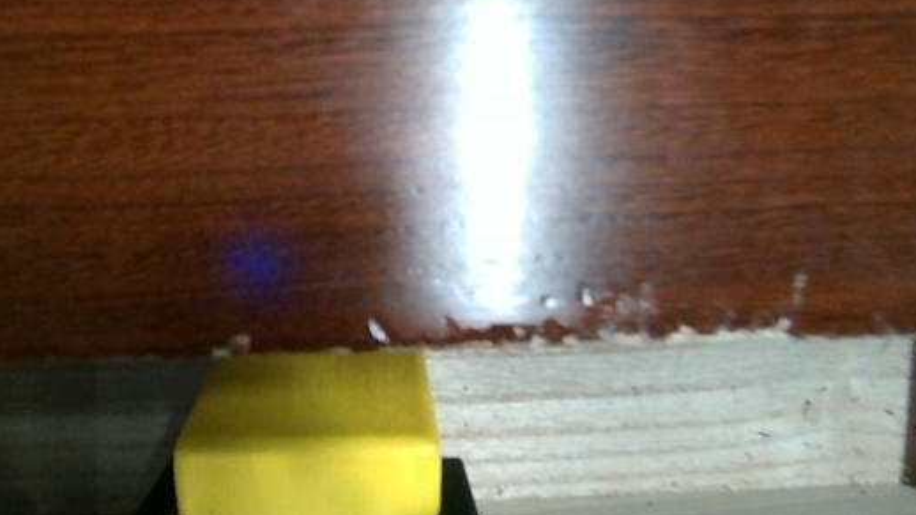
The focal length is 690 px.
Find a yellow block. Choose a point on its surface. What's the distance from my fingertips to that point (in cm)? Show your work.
Where the fingertips would meet: pixel (321, 494), depth ≈ 16.4 cm
Yellow block: pixel (305, 453), depth ≈ 12.9 cm
Forward = object depth - fingertip depth = 12.9 - 16.4 = -3.5 cm
Right of the fingertips ≈ -0.1 cm
Down from the fingertips ≈ -2.0 cm
Total distance = √(forward² + right² + down²) = √((-3.5)² + (-0.1)² + (-2.0)²) = 4.0 cm
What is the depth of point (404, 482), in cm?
13.1
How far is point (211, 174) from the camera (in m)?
0.102
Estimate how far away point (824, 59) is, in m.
0.111
